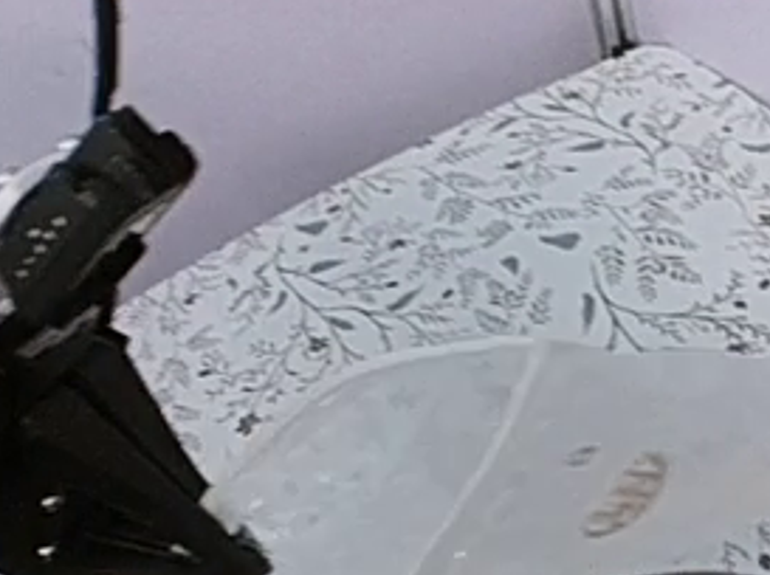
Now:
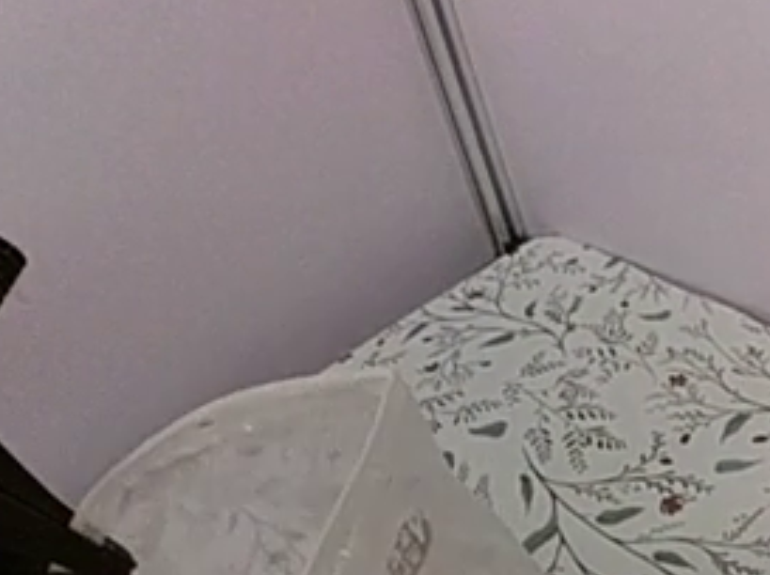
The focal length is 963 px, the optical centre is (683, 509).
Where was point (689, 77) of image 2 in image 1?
out of view
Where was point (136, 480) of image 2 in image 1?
moved
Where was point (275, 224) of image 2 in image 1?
out of view
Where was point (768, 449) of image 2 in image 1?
out of view
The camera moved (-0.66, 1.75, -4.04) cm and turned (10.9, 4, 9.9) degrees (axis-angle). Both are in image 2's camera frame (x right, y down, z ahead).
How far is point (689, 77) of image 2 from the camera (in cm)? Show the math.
Same point in image 1: out of view, so can't triangulate
Depth ≈ 62.4 cm
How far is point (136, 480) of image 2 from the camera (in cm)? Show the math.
Same point in image 1: it moved, so can't triangulate
Depth ≈ 28.3 cm
